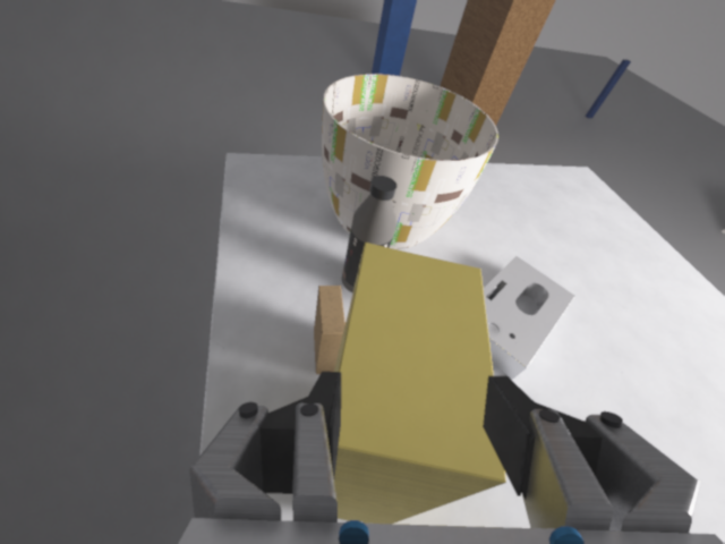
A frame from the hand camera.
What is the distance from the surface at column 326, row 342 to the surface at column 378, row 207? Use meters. 0.16
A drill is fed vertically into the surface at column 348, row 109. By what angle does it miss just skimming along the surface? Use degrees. 3
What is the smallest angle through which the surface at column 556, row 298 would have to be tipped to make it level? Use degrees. 0
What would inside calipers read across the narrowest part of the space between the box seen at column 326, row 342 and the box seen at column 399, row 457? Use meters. 0.02
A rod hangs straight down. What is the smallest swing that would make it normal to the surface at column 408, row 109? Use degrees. 87
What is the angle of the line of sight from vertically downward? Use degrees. 42
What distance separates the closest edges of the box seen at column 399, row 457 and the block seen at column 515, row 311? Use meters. 0.15
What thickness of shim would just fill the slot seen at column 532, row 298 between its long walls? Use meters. 0.03
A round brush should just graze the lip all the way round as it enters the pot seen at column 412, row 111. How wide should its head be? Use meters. 0.25
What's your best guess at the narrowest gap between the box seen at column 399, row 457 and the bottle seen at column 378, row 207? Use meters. 0.15
